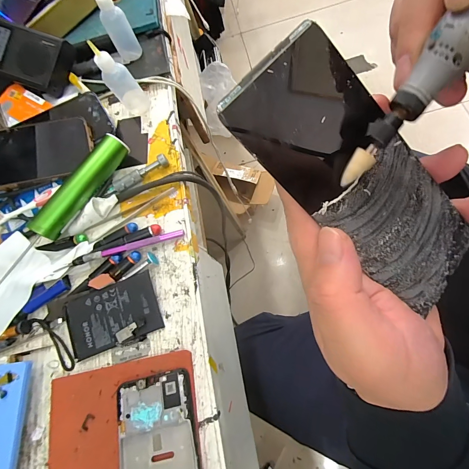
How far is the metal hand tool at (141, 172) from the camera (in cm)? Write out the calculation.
Edge pixels: (109, 186), (169, 162)
Real span parallel to the image plane ≈ 8.3 cm
Span in the image = √((169 - 109)² + (186 - 162)²) = 65 px
Focal length ≈ 290 px
Distance = focal length × real span / span in the image = 290 × 8.3 / 65 = 37.0 cm
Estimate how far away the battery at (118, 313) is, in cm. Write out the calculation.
Edge pixels: (67, 331), (157, 301)
Real span parallel to the image plane ≈ 10.2 cm
Span in the image = √((157 - 67)² + (331 - 301)²) = 95 px
Distance = focal length × real span / span in the image = 290 × 10.2 / 95 = 31.1 cm
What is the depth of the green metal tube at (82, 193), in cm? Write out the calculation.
Edge pixels: (121, 141), (38, 235)
Real span parallel to the image plane ≈ 15.6 cm
Span in the image = √((121 - 38)² + (235 - 141)²) = 125 px
Distance = focal length × real span / span in the image = 290 × 15.6 / 125 = 36.2 cm
